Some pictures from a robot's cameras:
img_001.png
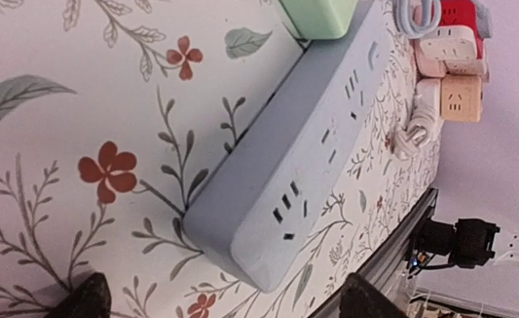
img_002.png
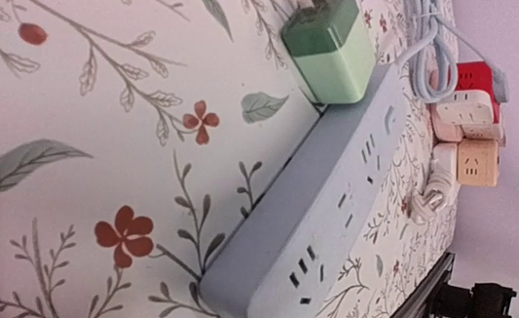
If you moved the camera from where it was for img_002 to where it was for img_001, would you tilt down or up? down
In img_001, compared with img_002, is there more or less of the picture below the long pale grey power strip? more
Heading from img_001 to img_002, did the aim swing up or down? up
